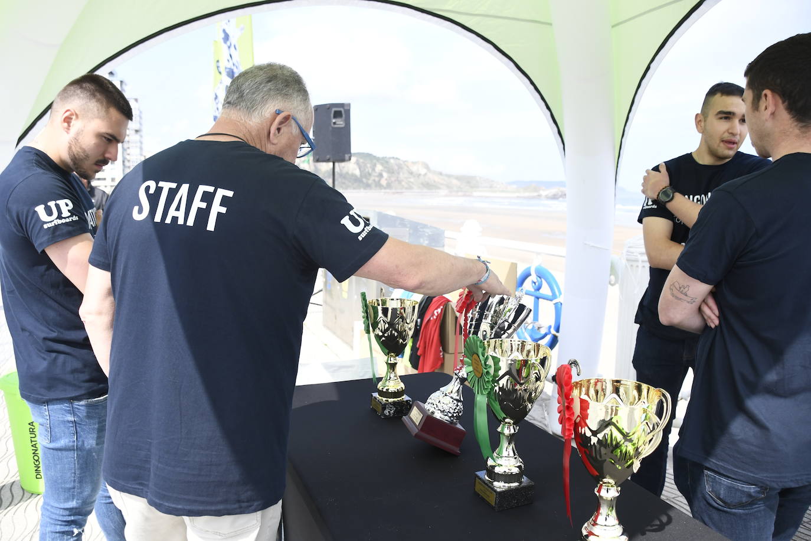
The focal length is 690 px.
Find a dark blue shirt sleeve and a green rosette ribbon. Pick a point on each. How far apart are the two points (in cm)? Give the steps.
Dark blue shirt sleeve: pixel (336, 232), depth ≈ 139.1 cm
Green rosette ribbon: pixel (481, 388), depth ≈ 150.4 cm
Offset in the image plane ≈ 45.4 cm
Depth offset = 150.4 - 139.1 = 11.3 cm
Distance = sqrt(offset in the image plane^2 + depth offset^2) = sqrt(45.4^2 + 11.3^2) = 46.8 cm
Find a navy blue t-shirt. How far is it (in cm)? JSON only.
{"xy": [213, 319], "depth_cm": 137.6}
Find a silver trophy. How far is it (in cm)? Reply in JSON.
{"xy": [514, 408], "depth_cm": 146.8}
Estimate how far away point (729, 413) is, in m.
1.575
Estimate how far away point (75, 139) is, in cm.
195.5
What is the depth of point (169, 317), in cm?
138.4
